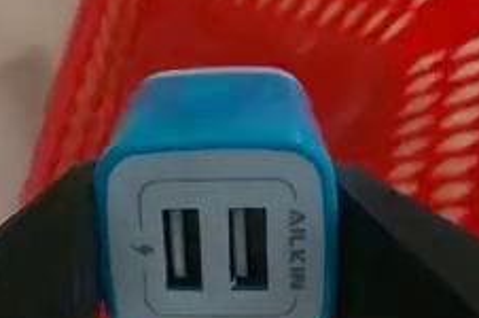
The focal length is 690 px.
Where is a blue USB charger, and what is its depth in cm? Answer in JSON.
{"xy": [213, 210], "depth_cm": 8.9}
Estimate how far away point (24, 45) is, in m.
0.231
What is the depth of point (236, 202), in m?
0.089
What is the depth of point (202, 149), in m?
0.087
